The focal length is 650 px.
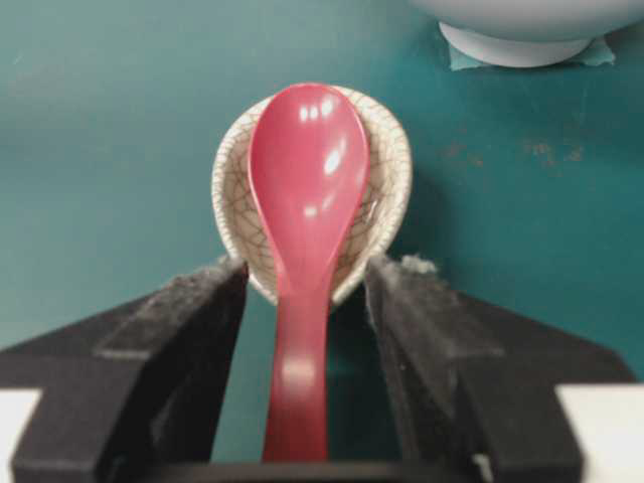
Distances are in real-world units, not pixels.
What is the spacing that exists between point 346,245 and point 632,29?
0.582ft

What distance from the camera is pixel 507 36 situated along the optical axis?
0.232 meters

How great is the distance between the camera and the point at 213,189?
0.674ft

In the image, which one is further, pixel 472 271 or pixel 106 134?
pixel 106 134

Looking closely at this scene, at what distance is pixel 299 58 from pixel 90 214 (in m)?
0.115

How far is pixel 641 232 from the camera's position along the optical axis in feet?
0.714

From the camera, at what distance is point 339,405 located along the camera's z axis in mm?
188

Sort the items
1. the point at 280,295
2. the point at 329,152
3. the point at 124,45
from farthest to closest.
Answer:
the point at 124,45 → the point at 329,152 → the point at 280,295

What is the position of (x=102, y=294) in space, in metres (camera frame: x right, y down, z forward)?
(-0.072, 0.014, 0.217)

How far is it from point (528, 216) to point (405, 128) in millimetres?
61

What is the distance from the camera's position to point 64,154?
0.260 m

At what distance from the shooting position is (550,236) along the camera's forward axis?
21.9 centimetres

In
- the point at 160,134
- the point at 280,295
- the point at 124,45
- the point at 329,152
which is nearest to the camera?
the point at 280,295

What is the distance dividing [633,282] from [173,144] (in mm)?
174

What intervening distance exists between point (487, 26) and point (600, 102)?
0.063 metres

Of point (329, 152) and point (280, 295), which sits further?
point (329, 152)

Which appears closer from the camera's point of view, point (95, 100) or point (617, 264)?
point (617, 264)

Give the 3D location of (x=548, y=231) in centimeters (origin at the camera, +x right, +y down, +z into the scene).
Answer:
(7.8, -0.6, 22.1)

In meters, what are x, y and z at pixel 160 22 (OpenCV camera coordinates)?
(-0.075, -0.109, 0.312)

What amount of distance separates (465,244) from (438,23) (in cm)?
12.7

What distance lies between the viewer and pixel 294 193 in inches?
7.98

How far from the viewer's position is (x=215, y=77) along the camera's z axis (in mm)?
283

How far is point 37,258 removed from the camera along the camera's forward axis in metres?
0.228
